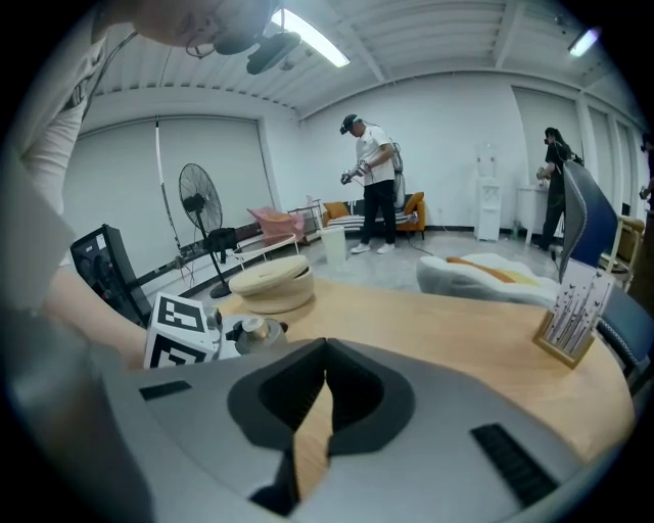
Is the floor fan at pixel (x=199, y=195) out past 1.9 feet from the camera?
Answer:
yes
What distance is there between the floor fan at pixel (x=199, y=195) and the point at (x=258, y=168)? Tell me briefly.
Answer:
Just about 5.4 feet.
Nearer to camera: the point at (x=324, y=236), or the point at (x=249, y=130)? Tell me briefly.
Answer:
The point at (x=324, y=236), by the look of it.
